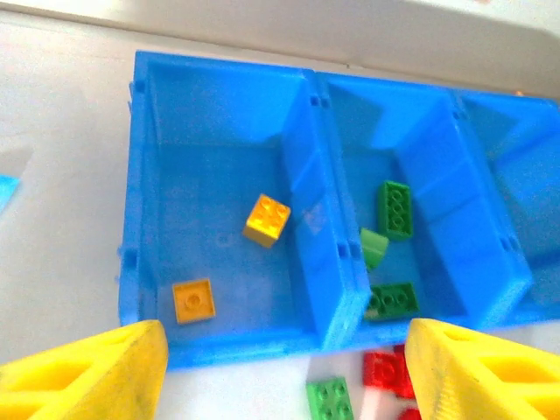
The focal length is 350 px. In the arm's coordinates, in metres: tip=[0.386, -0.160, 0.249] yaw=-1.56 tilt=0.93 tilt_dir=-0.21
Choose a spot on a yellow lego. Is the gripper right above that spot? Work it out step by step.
Yellow lego: at (265, 223)
Going straight down, the gripper lands at: (217, 361)
Gap right in the image ≈ 0.036 m
Gap up in the image ≈ 0.118 m
Image right, in the arm's axes = (cos(yaw), sin(yaw)) = (cos(-1.56), sin(-1.56)) = (0.011, -1.000)
Image up, in the arm's axes = (-sin(yaw), cos(yaw)) = (1.000, 0.011)
Move = gap right × image right + gap up × image up = 0.036 × (0.011, -1.000) + 0.118 × (1.000, 0.011) = (0.118, -0.035) m
Target = tip + move = (0.386, -0.160) + (0.118, -0.035) = (0.504, -0.195) m
Length of the move = √(0.118² + (-0.035)²) = 0.123 m
Lined up (within 0.02 m)? 0.123 ≥ 0.02, so no
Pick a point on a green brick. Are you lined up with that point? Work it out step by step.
Green brick: at (394, 301)
Going straight down, the gripper lands at: (217, 361)
Gap right in the image ≈ 0.173 m
Gap up in the image ≈ 0.057 m
Image right, in the arm's axes = (cos(yaw), sin(yaw)) = (cos(-1.56), sin(-1.56)) = (0.011, -1.000)
Image up, in the arm's axes = (-sin(yaw), cos(yaw)) = (1.000, 0.011)
Move = gap right × image right + gap up × image up = 0.173 × (0.011, -1.000) + 0.057 × (1.000, 0.011) = (0.059, -0.172) m
Target = tip + move = (0.386, -0.160) + (0.059, -0.172) = (0.445, -0.332) m
Length of the move = √(0.059² + (-0.172)²) = 0.182 m
Lined up (within 0.02 m)? 0.182 ≥ 0.02, so no
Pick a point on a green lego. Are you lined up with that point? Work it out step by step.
Green lego: at (327, 395)
Going straight down, the gripper lands at: (217, 361)
Gap right in the image ≈ 0.098 m
Gap up in the image ≈ -0.025 m
Image right, in the arm's axes = (cos(yaw), sin(yaw)) = (cos(-1.56), sin(-1.56)) = (0.011, -1.000)
Image up, in the arm's axes = (-sin(yaw), cos(yaw)) = (1.000, 0.011)
Move = gap right × image right + gap up × image up = 0.098 × (0.011, -1.000) + (-0.025) × (1.000, 0.011) = (-0.024, -0.098) m
Target = tip + move = (0.386, -0.160) + (-0.024, -0.098) = (0.362, -0.258) m
Length of the move = √((-0.024)² + (-0.098)²) = 0.101 m
Lined up (within 0.02 m)? 0.101 ≥ 0.02, so no
